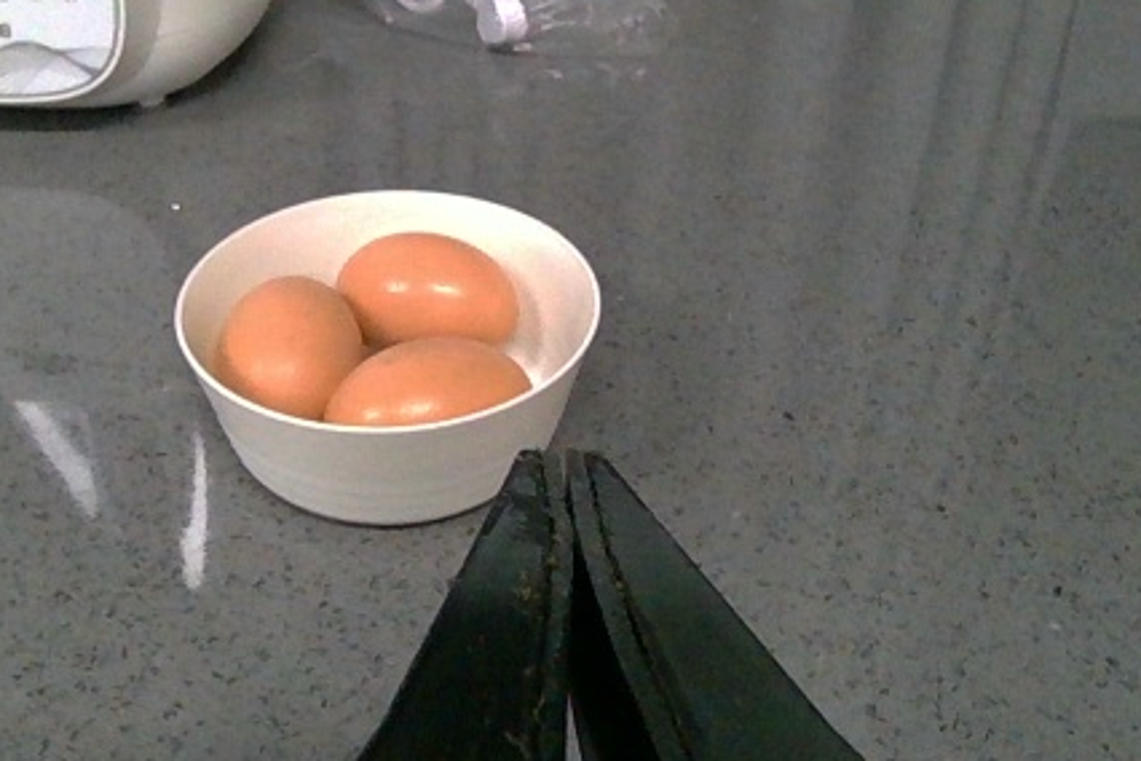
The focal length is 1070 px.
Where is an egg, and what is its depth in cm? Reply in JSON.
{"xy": [419, 381], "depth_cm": 27.7}
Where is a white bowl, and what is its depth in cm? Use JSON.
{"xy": [424, 470], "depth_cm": 26.9}
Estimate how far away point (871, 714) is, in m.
0.24
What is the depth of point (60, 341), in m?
0.37
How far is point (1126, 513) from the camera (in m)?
0.29
